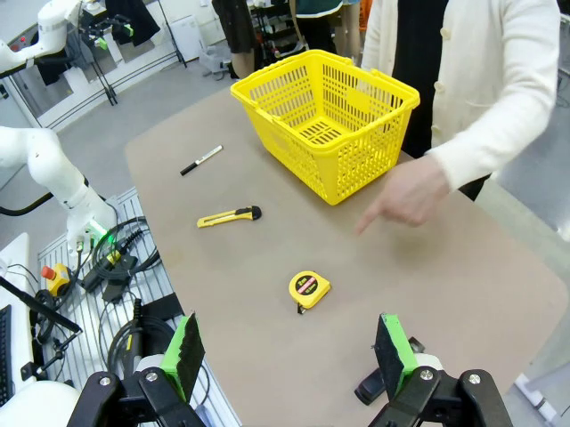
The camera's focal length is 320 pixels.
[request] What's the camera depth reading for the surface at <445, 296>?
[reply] Around 19.3 inches.
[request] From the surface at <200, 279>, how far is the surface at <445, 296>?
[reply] Around 17.8 inches.
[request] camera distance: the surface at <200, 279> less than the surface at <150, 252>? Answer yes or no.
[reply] Yes.
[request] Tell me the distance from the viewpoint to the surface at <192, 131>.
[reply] Around 37.6 inches.
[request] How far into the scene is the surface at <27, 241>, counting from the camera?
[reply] Around 37.7 inches.
